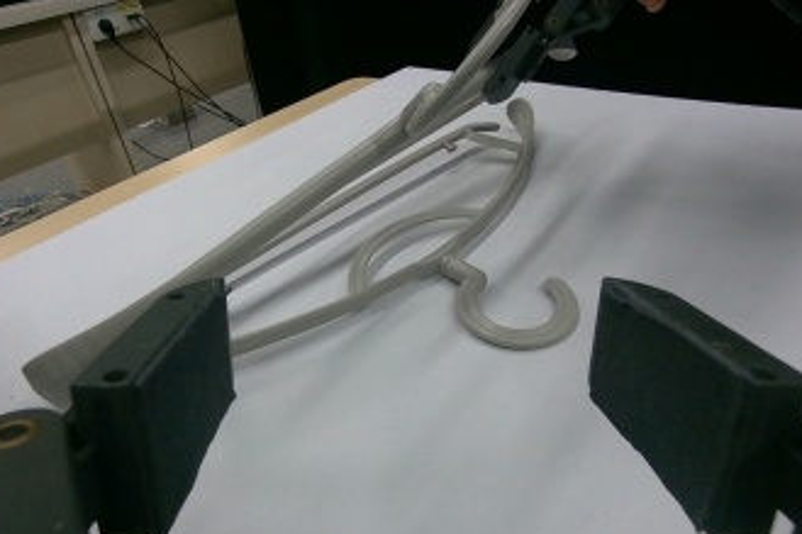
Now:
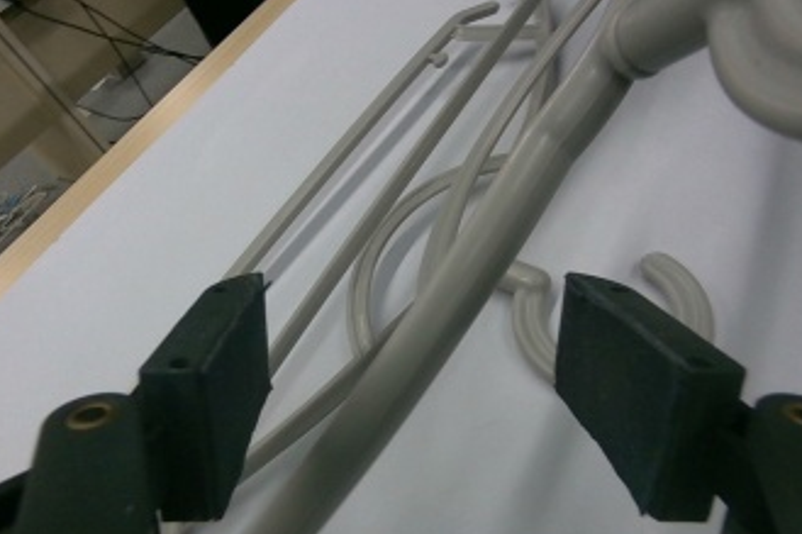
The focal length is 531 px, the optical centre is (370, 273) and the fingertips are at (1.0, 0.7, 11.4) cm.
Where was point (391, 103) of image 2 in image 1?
[409, 166]
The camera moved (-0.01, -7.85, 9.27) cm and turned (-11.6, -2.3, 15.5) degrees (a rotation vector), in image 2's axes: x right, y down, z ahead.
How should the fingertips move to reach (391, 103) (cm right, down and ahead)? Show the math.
In image 1: (409, 166)
Lens distortion: small
With the camera's turn undone = (409, 166) rotated by (11.6, 2.3, -15.5) degrees = (386, 38)
Disparity in y = 38 − 103 = -65 px
Pixels from centre = 38 − 273 = -235 px
Depth = (focal length × move down − pixels from centre × move ahead) ÷ disparity = (531 × (-7.85) − (-235) × 9.27) ÷ (-65) = (-4168.35 − (-2178.45)) ÷ (-65) = -1989.9 ÷ (-65) = 30.6 cm
Right of the camera = (x − centre x) × depth ÷ focal length = (391 − 370) × 30.6 ÷ 531 = 1.2 cm
Down from the camera = (y − centre y) × depth ÷ focal length = (103 − 273) × 30.6 ÷ 531 = -9.8 cm
From the fingertips = (right, down, depth) − fingertips = (1.2, -9.8, 30.6) − (1.0, 0.7, 11.4) = (0.2, -10.5, 19.2) cm
Would closing now pinch that exact spot? no
